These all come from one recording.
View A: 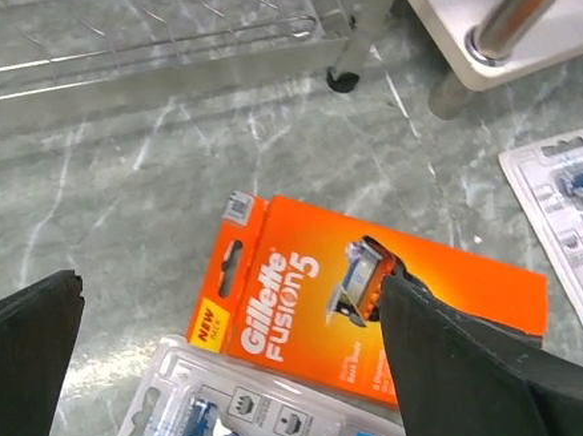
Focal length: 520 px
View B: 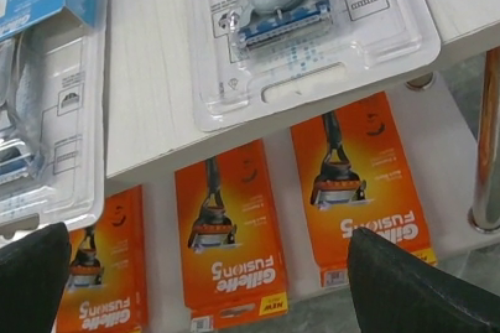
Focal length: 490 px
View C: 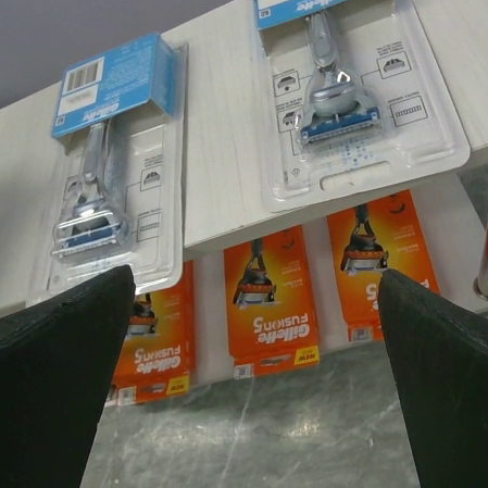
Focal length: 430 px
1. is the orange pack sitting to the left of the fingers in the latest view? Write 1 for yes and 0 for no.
0
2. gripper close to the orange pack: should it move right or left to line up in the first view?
right
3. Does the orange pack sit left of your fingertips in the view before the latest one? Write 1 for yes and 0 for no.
0
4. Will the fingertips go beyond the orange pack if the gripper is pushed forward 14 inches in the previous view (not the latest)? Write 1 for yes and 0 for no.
1
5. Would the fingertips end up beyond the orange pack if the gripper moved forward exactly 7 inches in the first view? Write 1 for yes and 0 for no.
1
